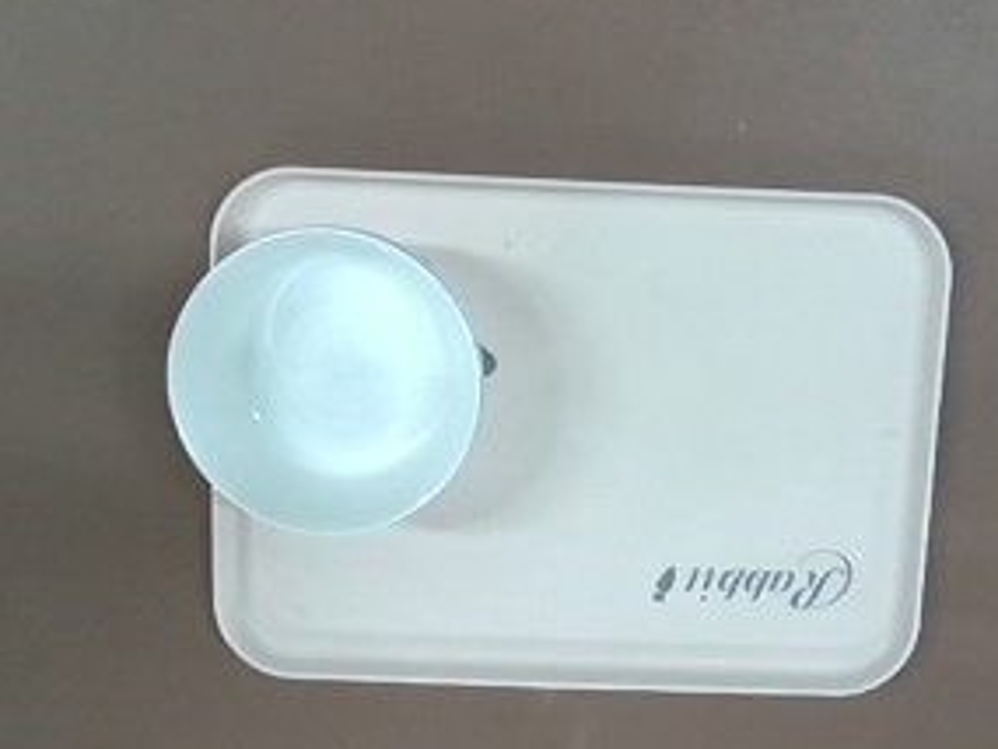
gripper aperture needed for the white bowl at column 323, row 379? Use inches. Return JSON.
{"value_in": 4.7}
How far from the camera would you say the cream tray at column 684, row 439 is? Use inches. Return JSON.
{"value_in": 22.9}
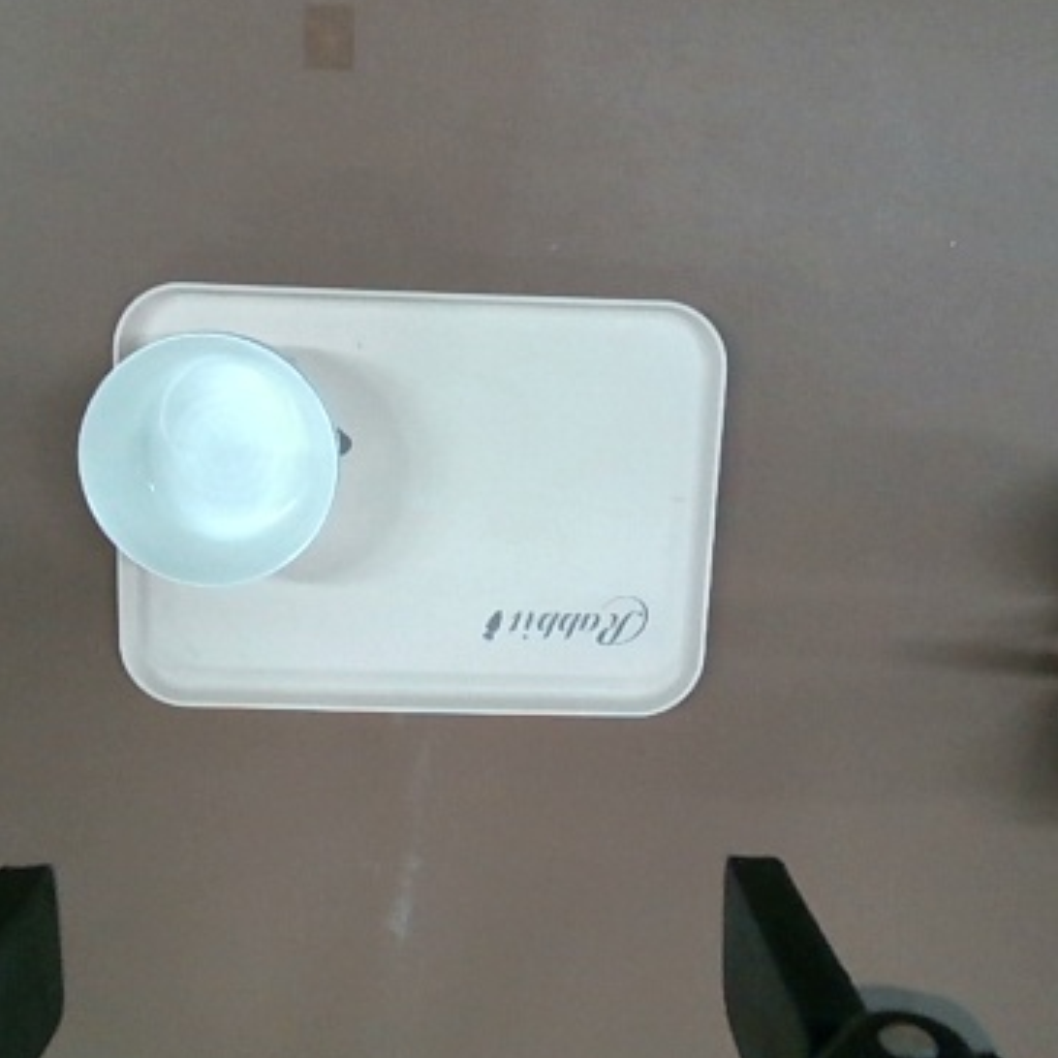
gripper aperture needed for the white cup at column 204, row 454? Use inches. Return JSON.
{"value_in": 4.7}
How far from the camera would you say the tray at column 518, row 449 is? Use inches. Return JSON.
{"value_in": 22.8}
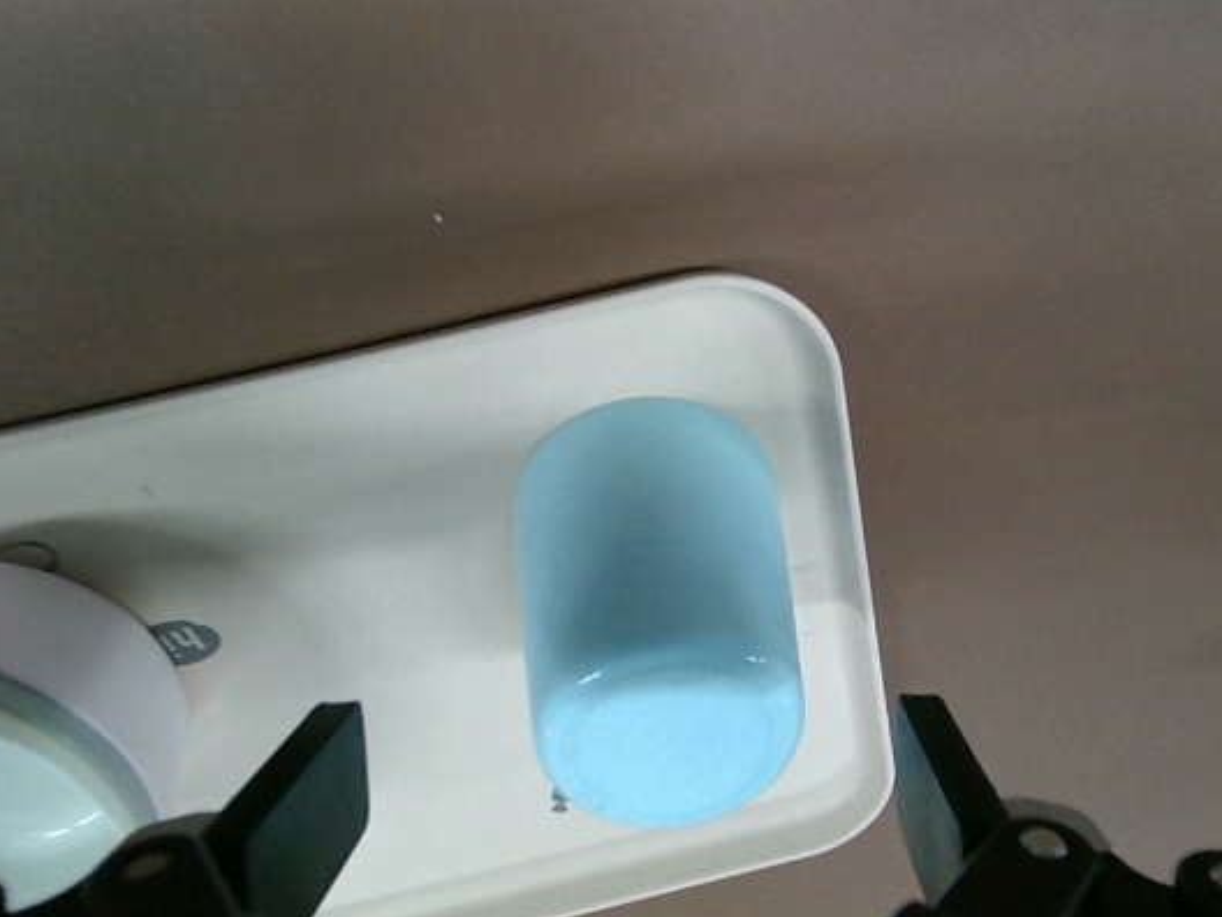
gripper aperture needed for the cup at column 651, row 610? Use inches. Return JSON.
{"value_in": 2.3}
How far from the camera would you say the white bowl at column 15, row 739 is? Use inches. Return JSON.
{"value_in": 7.5}
